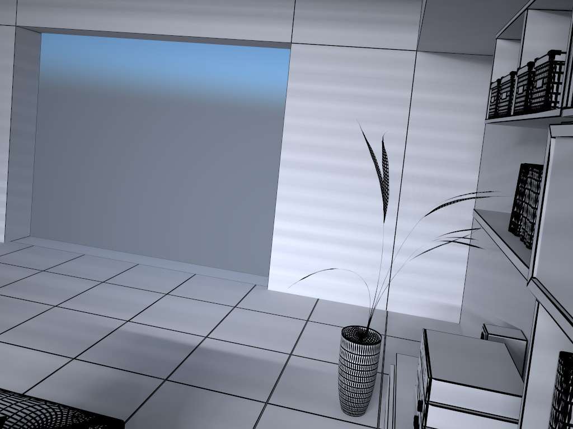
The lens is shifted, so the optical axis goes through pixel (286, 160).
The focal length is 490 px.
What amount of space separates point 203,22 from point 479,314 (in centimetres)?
329

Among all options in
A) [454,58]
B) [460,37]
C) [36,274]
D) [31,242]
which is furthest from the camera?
[31,242]

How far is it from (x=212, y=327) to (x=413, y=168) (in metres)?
2.04

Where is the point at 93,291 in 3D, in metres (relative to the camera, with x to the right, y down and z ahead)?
(-1.58, 1.08, 4.04)

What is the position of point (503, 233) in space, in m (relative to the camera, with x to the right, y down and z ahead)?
(0.78, 0.27, 1.78)

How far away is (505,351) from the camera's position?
6.37 feet

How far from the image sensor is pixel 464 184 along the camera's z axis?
13.3 ft

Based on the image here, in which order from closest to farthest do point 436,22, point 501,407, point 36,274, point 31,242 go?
point 501,407
point 436,22
point 36,274
point 31,242

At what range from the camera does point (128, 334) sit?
3.35m

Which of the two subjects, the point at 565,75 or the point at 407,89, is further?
the point at 407,89

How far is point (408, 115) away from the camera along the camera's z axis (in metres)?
4.12

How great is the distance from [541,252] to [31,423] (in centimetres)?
154

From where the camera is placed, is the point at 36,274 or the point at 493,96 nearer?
the point at 493,96

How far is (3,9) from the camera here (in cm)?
495

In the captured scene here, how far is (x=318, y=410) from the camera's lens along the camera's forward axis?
267 cm

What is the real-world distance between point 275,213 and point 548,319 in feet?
10.9

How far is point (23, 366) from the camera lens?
2.82 metres

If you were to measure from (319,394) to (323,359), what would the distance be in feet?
1.40

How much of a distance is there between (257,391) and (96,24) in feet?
11.9

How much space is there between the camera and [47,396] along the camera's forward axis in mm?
2565

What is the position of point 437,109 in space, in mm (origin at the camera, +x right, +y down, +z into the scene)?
(1241, -417, 4060)

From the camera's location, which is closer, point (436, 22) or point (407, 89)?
point (436, 22)

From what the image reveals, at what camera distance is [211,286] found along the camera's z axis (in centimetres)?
443
